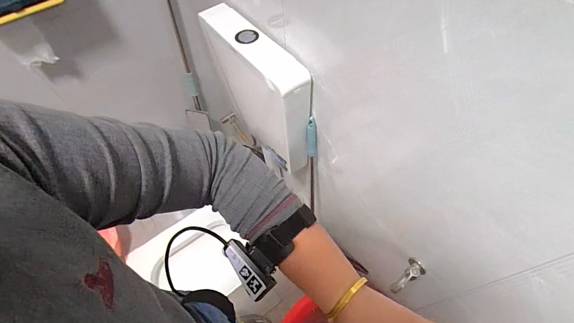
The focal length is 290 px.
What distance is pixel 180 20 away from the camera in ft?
3.58

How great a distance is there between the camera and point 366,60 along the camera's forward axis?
1.723ft

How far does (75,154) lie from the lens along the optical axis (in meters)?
0.20

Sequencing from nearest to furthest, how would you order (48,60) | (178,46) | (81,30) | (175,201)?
1. (175,201)
2. (48,60)
3. (81,30)
4. (178,46)

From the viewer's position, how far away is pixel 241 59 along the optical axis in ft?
2.22

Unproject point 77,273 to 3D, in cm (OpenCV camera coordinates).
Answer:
(-12.3, 6.6, 17.0)

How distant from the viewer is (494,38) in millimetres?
308

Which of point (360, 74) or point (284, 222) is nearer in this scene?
point (284, 222)

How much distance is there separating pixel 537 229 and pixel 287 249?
13.63 inches

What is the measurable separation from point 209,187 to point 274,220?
0.250ft

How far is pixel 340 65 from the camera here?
1.926 ft

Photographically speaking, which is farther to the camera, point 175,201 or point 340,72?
point 340,72

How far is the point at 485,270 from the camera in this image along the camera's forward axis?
20.35 inches

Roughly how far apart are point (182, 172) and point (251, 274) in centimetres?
13.6

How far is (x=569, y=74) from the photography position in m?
0.28

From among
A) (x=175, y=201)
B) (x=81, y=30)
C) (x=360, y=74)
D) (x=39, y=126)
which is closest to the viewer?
(x=39, y=126)

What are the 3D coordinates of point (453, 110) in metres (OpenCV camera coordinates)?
(0.235, -0.072, 0.413)

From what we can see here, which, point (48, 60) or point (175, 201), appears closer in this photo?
point (175, 201)

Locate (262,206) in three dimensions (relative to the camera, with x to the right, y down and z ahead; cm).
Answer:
(-2.6, 4.7, 30.2)

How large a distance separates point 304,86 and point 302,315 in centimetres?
74.4

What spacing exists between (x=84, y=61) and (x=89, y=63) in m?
0.01

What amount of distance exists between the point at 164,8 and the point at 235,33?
1.419 feet

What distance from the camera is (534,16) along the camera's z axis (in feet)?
0.88
